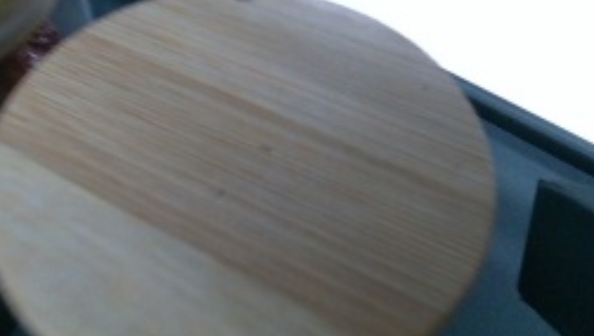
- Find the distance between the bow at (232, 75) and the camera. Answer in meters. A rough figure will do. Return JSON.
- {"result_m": null}
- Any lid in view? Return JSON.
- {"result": true}
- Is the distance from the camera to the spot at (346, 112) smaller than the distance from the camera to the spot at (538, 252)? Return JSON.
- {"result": true}
